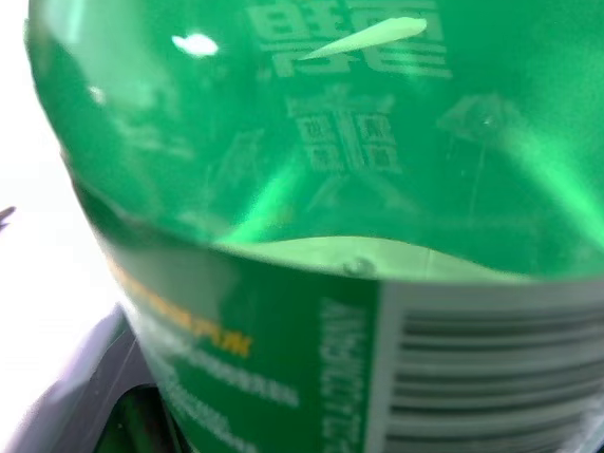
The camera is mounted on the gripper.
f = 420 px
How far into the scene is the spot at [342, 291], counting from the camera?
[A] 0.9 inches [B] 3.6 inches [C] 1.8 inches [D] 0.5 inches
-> [C]
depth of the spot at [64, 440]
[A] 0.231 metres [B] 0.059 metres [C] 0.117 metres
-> [B]
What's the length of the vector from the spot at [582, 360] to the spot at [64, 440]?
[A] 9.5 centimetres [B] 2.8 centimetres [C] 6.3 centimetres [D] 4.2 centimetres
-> [A]
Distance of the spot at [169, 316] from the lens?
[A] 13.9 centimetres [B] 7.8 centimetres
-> [B]
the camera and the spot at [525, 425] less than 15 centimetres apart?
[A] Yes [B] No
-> [A]
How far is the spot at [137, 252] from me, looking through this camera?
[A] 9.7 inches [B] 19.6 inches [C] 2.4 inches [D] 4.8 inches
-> [C]
